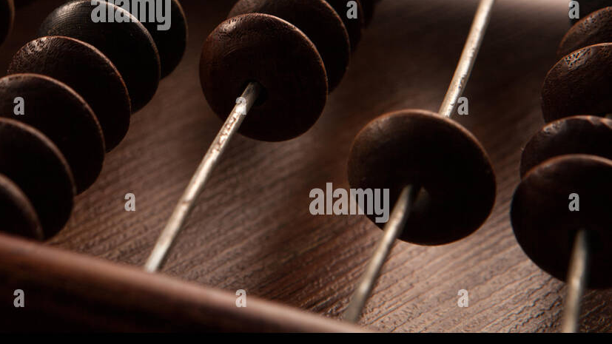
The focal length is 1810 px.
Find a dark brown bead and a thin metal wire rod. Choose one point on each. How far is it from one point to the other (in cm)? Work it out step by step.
Dark brown bead: pixel (425, 169), depth ≈ 31.1 cm
Thin metal wire rod: pixel (202, 177), depth ≈ 30.8 cm
Difference in the image plane ≈ 3.9 cm
Depth difference = 31.1 - 30.8 = 0.3 cm
Total distance = √(difference in the image plane² + depth difference²) = √(3.9² + 0.3²) = 3.9 cm
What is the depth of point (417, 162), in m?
0.311
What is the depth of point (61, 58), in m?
0.326
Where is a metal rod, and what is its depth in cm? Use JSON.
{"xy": [483, 11], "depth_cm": 36.1}
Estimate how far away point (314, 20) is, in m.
0.347
